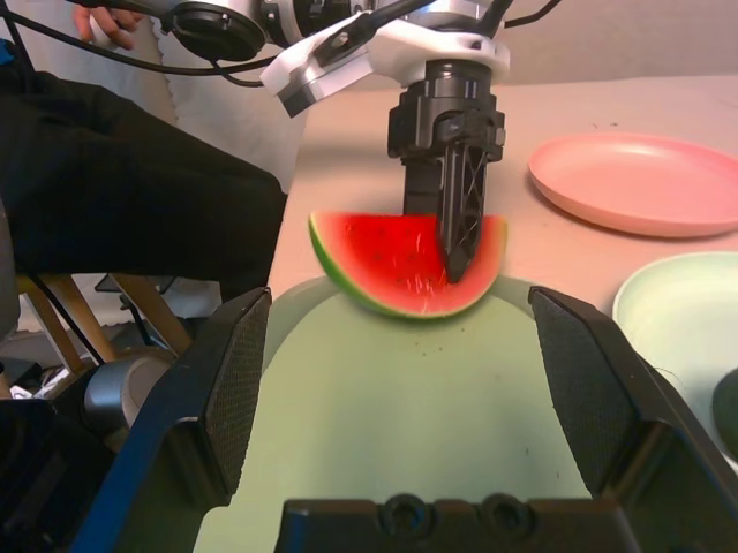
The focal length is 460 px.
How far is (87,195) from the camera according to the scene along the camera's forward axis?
456 millimetres

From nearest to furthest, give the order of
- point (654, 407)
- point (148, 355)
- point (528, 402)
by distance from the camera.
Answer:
point (654, 407) → point (528, 402) → point (148, 355)

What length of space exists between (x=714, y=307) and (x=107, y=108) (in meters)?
0.667

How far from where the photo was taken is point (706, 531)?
2.64 inches

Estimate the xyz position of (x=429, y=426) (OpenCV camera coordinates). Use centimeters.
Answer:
(3.1, 7.0, 21.1)

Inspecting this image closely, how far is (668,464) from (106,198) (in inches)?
20.20

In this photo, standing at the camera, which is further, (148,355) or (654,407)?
(148,355)

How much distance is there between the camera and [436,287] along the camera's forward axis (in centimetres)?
26.3

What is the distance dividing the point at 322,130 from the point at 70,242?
29.6cm

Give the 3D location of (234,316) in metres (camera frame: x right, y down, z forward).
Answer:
(-0.030, 0.009, 0.106)

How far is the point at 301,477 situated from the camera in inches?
7.63

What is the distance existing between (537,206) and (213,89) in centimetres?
78.1

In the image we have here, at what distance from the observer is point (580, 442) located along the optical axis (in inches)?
3.80

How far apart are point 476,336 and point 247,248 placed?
0.352 m

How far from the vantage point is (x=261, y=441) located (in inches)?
8.17

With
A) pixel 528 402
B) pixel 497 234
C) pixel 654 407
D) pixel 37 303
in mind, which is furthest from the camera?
pixel 37 303

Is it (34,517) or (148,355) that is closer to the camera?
(34,517)

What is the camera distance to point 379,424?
213 mm

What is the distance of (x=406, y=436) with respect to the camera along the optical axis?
8.18 inches

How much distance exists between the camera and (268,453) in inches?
8.00

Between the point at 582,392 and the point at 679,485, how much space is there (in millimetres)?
27

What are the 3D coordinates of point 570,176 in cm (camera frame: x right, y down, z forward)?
(18.3, -8.8, 39.8)

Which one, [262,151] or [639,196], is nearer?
[639,196]
